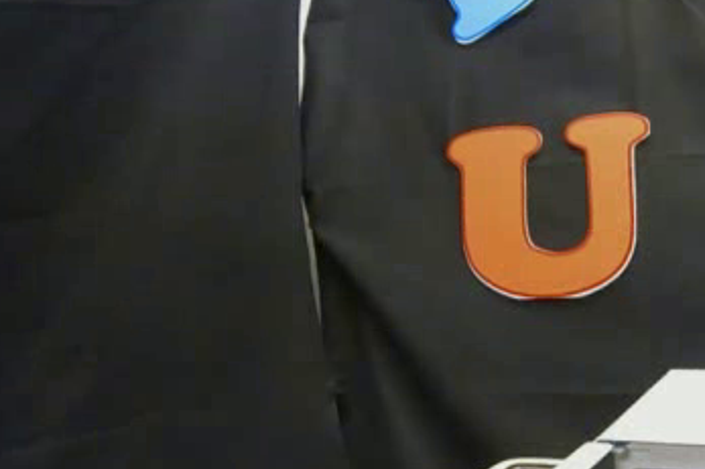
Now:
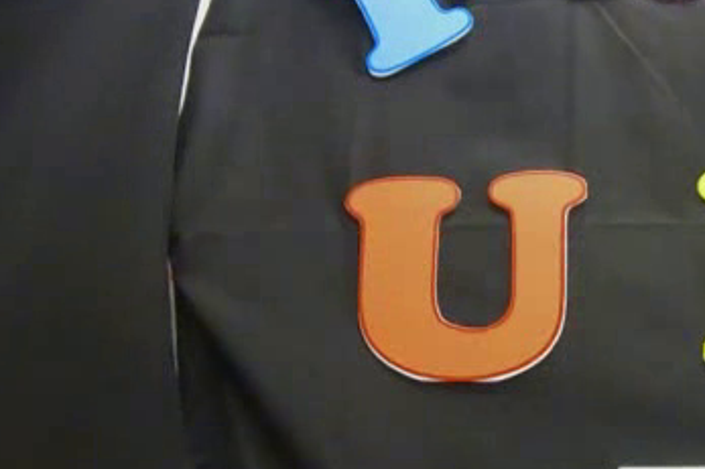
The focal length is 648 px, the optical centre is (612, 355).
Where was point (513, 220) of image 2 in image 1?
[587, 158]
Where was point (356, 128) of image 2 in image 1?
[450, 89]
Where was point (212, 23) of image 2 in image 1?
[316, 11]
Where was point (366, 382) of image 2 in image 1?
[472, 303]
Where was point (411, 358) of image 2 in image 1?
[508, 280]
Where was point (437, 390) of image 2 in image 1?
[531, 307]
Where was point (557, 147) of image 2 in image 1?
[621, 91]
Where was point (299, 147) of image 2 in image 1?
[404, 108]
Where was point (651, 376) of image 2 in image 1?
out of view
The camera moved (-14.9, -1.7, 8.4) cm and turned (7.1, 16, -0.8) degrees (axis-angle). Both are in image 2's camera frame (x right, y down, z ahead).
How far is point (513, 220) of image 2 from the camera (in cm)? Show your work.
Same point in image 1: (587, 158)
Lens distortion: too large to triangulate
Depth by eye: about 75.8 cm
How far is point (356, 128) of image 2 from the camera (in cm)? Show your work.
Same point in image 1: (450, 89)
Lens distortion: too large to triangulate
Depth by eye: about 74.6 cm
